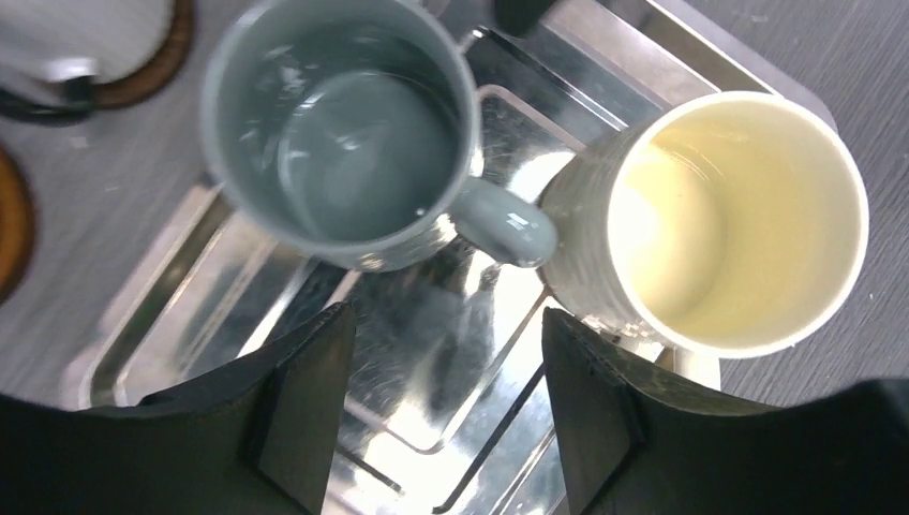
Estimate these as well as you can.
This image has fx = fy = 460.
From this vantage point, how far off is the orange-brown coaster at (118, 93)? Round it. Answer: approx. 9 inches
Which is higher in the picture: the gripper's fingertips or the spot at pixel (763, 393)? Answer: the gripper's fingertips
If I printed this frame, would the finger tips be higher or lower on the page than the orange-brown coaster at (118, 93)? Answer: lower
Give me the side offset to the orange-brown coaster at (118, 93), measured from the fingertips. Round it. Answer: left: 6 inches
